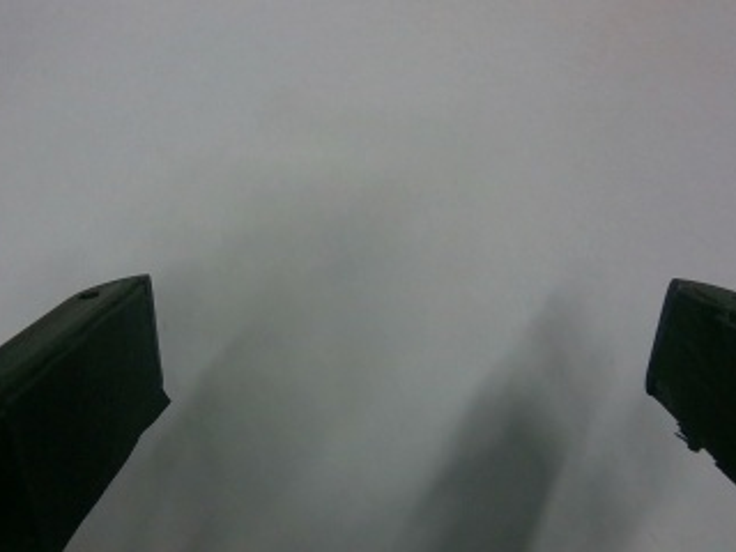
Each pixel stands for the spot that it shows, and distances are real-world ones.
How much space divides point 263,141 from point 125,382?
8.2 centimetres

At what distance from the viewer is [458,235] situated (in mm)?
134

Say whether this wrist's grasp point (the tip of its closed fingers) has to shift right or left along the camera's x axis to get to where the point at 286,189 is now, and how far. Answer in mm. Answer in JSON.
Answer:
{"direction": "left", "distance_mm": 29}

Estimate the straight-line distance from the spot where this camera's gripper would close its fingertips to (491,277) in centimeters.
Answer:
3.0

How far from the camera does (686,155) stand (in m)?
0.157

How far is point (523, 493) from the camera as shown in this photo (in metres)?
0.108

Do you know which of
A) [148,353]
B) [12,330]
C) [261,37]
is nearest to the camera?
[148,353]

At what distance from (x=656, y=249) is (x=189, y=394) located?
0.128 meters

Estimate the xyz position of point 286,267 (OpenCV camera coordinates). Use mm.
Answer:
(-20, -2, 123)

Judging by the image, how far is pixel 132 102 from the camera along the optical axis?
0.453 ft

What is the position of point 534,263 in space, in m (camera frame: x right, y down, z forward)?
(0.044, -0.003, 0.133)

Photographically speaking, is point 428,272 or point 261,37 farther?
point 261,37

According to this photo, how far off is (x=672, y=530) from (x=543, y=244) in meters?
0.072

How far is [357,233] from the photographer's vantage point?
0.426 ft

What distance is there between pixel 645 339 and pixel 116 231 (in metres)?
0.136

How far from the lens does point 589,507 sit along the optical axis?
109 millimetres

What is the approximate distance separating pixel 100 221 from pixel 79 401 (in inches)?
2.69

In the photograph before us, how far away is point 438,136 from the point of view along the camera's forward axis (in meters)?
0.147

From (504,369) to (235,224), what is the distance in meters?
0.075

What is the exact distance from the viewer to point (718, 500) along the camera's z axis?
0.113 m

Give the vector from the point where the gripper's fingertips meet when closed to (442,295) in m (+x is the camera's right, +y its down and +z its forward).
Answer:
(0.012, -0.003, 0.012)

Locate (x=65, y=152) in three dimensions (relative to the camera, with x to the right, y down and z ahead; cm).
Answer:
(-7.9, -3.2, 12.8)

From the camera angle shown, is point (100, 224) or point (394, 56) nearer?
point (100, 224)

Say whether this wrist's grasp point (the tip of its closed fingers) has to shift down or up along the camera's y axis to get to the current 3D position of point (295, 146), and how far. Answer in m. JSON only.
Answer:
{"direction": "up", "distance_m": 0.044}

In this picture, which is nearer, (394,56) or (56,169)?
(56,169)

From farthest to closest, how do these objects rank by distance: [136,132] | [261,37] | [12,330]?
[261,37]
[136,132]
[12,330]

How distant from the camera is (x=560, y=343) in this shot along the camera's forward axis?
12.4 centimetres
